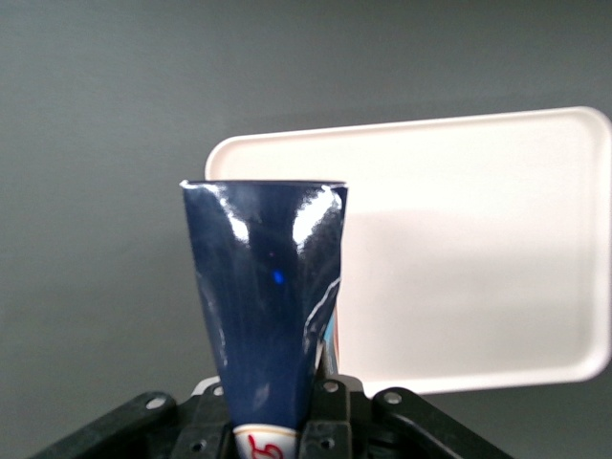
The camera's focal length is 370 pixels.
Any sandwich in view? No
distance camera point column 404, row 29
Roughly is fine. Roughly 30 centimeters from the viewpoint.
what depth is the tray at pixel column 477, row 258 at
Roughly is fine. The camera is 33 centimeters from the tray at pixel column 477, row 258.
